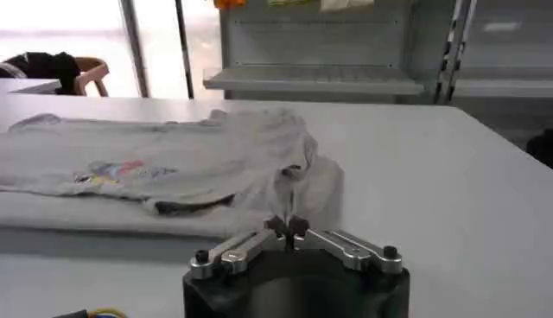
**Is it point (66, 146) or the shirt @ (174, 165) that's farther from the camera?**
Point (66, 146).

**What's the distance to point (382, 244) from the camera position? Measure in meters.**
0.254 m.

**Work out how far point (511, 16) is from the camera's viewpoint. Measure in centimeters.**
128.2 cm.

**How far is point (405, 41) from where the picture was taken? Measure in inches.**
54.1 in.

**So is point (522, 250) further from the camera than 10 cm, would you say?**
Yes.

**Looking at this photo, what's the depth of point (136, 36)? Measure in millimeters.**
1833 mm.

